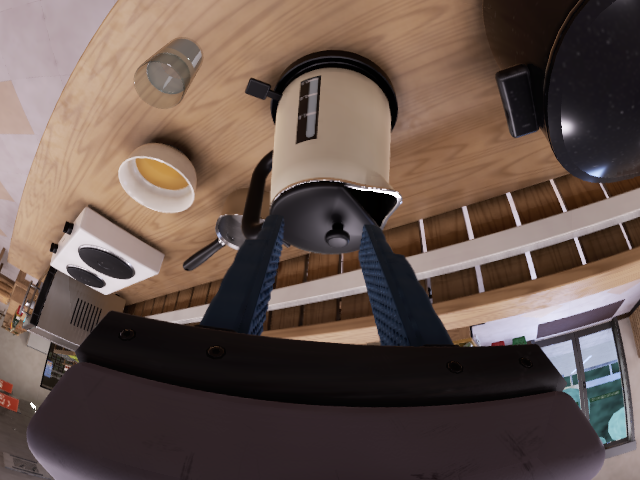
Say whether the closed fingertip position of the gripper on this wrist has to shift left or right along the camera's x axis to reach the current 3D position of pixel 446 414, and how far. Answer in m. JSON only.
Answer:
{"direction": "right", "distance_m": 0.025}

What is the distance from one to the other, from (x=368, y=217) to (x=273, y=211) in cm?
9.2

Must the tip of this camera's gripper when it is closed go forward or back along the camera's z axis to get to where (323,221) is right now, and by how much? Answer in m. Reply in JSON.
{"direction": "forward", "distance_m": 0.099}

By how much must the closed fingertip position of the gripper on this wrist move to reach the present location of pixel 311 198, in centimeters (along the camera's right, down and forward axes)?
(-0.9, -3.5, 7.6)

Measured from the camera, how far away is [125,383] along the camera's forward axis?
5.3 cm

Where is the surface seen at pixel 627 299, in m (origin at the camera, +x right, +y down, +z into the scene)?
(4.553, 0.881, 3.147)

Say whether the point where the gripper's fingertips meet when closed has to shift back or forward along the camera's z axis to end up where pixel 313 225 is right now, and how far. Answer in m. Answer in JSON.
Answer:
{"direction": "forward", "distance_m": 0.106}

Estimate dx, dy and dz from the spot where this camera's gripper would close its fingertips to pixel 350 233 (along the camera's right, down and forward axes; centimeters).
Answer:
(2.9, -0.4, 11.4)

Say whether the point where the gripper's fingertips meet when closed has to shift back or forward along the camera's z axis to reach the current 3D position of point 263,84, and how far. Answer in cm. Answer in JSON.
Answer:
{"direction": "forward", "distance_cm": 16.6}

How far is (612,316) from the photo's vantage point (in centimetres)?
373.7

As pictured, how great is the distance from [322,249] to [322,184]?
0.099 meters

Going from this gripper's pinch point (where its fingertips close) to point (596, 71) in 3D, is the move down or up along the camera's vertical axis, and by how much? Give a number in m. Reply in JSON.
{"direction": "up", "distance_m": 0.124}

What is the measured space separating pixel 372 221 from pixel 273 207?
98 mm

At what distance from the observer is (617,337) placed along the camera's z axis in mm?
3604

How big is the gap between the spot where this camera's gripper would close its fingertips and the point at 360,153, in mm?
127

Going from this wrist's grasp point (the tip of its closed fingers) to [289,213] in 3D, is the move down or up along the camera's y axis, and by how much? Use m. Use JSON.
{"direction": "up", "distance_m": 0.023}

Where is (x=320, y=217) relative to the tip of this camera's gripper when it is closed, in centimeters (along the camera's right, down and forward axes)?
(-0.1, -1.9, 9.5)

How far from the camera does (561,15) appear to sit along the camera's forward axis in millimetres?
146

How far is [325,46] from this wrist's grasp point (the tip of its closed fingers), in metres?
0.291

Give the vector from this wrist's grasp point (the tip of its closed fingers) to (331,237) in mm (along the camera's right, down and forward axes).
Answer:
(9, 0, 89)
